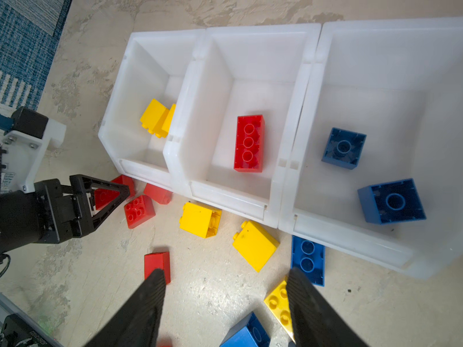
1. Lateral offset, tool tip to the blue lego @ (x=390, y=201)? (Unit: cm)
14.6 centimetres to the right, approximately.
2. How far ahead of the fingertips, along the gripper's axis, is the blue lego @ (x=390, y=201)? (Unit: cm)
8.4 centimetres along the approach axis.
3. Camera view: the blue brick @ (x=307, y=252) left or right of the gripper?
Looks like right.
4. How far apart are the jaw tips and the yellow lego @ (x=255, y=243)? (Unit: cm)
My estimate: 12.1 centimetres.
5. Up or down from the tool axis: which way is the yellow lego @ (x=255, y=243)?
It's down in the gripper's frame.
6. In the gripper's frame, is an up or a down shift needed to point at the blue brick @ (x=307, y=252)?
You'd move down.
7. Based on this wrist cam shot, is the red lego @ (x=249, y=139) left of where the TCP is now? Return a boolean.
False
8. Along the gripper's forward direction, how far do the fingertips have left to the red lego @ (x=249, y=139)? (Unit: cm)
Roughly 16.8 centimetres.
